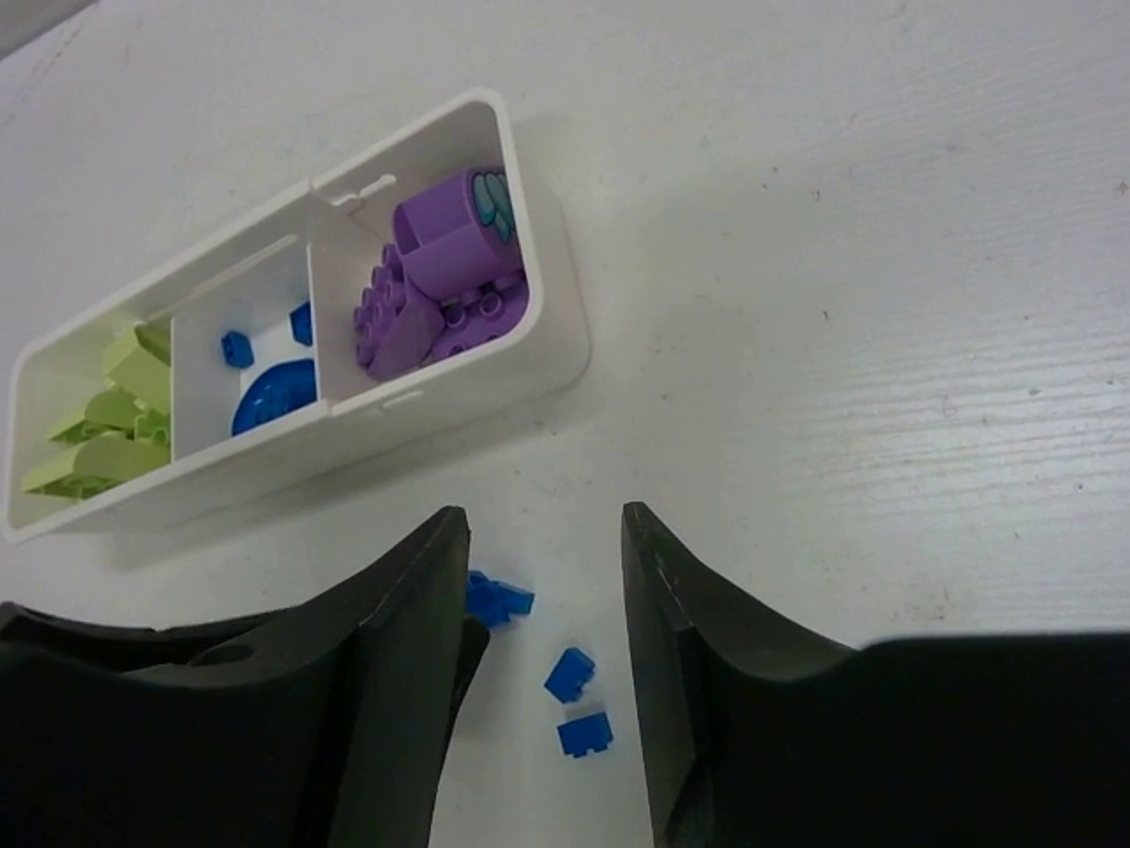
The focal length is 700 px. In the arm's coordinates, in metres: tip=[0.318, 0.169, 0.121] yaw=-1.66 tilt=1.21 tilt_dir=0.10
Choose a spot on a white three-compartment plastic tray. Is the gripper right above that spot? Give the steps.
White three-compartment plastic tray: at (311, 242)
Going straight down, the gripper lands at: (688, 561)
Offset right in the image ≈ -0.138 m
Offset up in the image ≈ 0.134 m
Image right, in the arm's axes = (cos(yaw), sin(yaw)) = (cos(-1.66), sin(-1.66)) = (-0.089, -0.996)
Image up, in the arm's axes = (-sin(yaw), cos(yaw)) = (0.996, -0.089)
Move = offset right × image right + offset up × image up = -0.138 × (-0.089, -0.996) + 0.134 × (0.996, -0.089) = (0.146, 0.126) m
New position = tip + move = (0.318, 0.169) + (0.146, 0.126) = (0.464, 0.295) m
Distance to move = √(0.146² + 0.126²) = 0.193 m
Lined up (within 0.02 m)? 0.193 ≥ 0.02, so no
